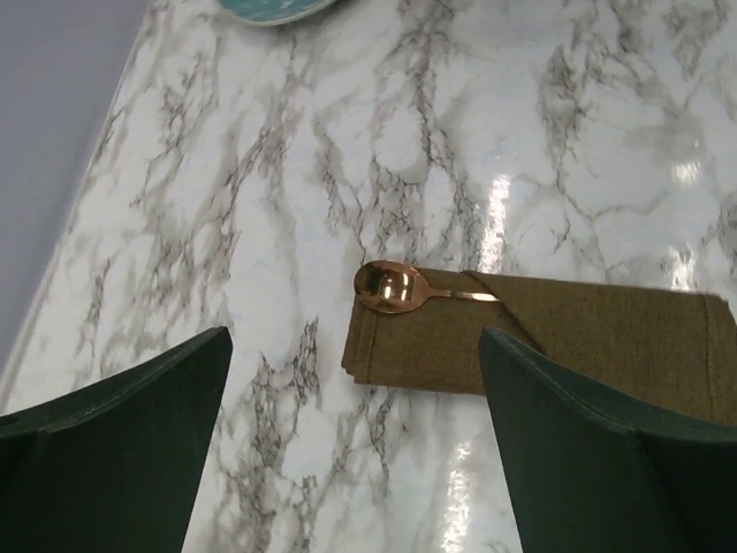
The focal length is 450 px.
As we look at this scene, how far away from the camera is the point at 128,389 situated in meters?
0.09

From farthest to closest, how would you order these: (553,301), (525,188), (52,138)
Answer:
(52,138), (525,188), (553,301)

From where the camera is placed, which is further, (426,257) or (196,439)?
(426,257)

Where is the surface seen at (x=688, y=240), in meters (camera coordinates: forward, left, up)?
(0.307, -0.218, 0.029)

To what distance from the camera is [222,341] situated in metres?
0.14

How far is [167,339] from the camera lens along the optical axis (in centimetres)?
41.9

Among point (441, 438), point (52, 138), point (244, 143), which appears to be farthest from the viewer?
point (52, 138)

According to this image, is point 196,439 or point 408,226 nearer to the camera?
point 196,439

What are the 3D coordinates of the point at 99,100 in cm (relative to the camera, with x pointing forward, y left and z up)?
(53.5, 32.6, 21.7)

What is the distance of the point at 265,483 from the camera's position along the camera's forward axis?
35.2 centimetres

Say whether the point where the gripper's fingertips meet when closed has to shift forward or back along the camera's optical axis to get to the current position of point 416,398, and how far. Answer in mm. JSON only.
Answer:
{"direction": "forward", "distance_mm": 186}

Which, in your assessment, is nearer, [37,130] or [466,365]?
[466,365]

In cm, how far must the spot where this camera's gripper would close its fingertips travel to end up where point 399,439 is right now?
20.7

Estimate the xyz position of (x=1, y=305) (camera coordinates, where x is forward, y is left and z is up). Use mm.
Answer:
(467, 388, -25)

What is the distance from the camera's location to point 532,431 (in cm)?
10.3

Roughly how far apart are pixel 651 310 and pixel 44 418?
309 millimetres

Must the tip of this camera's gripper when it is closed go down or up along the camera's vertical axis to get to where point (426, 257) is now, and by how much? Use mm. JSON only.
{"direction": "up", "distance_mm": 38}

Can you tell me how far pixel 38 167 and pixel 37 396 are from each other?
0.24 m

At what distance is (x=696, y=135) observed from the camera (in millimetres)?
324

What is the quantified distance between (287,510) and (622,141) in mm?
380

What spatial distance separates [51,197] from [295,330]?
0.34 meters

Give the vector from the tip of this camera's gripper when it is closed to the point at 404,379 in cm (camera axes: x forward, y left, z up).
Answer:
(16.5, -2.9, -4.9)

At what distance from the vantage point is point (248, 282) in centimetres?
40.9

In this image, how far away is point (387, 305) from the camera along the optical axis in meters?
0.33

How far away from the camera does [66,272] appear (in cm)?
48.6

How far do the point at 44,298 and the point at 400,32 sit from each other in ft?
1.53

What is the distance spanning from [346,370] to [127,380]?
266 mm
